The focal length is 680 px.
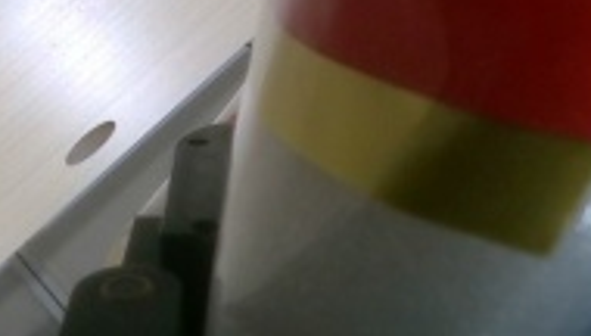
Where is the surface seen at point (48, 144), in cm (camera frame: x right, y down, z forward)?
(-18.3, -1.7, 48.6)

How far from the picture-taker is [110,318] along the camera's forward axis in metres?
0.068

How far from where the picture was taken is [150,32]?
46.3cm

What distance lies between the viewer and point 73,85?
1.434 ft

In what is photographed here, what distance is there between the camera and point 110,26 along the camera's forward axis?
1.335 feet

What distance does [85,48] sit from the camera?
0.406 meters

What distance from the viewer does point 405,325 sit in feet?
0.202

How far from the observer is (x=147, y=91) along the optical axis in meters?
0.561

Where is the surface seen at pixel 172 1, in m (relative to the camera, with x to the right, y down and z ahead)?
(-0.084, -0.113, 0.448)

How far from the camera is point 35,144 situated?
0.469 meters

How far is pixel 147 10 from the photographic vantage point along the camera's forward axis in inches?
16.89

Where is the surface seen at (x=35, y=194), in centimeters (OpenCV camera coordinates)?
(-22.0, 2.2, 55.6)
